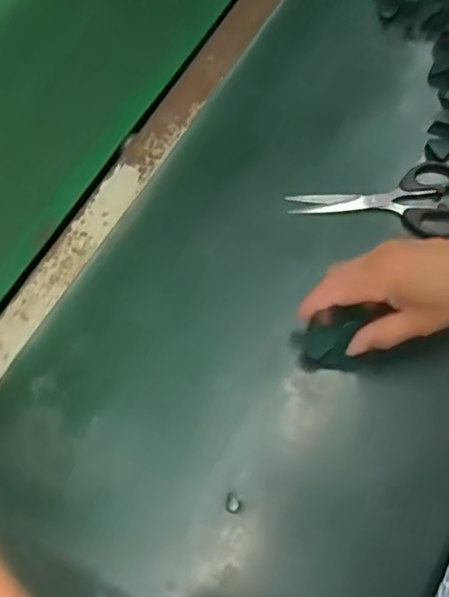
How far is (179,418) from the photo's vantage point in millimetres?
456

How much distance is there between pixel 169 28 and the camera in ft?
2.853

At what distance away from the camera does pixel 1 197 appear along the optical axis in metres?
1.082

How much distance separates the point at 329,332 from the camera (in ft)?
1.428

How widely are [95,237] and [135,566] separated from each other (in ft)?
0.877

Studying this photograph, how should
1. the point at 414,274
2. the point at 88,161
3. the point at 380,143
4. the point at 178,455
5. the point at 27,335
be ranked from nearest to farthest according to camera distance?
the point at 414,274 < the point at 178,455 < the point at 27,335 < the point at 380,143 < the point at 88,161

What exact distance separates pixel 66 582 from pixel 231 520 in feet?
0.403

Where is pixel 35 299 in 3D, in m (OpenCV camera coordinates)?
(-0.157, 0.001, 0.497)

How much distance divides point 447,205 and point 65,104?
28.85 inches

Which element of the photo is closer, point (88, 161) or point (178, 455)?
point (178, 455)

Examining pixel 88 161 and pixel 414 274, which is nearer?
pixel 414 274

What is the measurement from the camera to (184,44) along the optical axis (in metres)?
0.892

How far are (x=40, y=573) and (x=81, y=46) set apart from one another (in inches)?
30.66

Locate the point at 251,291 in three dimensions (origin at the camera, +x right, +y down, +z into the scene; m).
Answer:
(0.024, -0.006, 0.500)

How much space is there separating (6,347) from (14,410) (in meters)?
0.056

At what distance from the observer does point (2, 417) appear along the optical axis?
458 mm

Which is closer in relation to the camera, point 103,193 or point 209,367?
point 209,367

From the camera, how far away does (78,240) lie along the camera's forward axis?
1.673 feet

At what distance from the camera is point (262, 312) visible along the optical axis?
1.618 ft

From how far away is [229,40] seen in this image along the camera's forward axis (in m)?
0.591

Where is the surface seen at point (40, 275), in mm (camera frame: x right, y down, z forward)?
(-155, -19, 504)

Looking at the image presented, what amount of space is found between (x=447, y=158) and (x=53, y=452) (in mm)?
414

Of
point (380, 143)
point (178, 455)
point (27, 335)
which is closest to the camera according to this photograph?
point (178, 455)
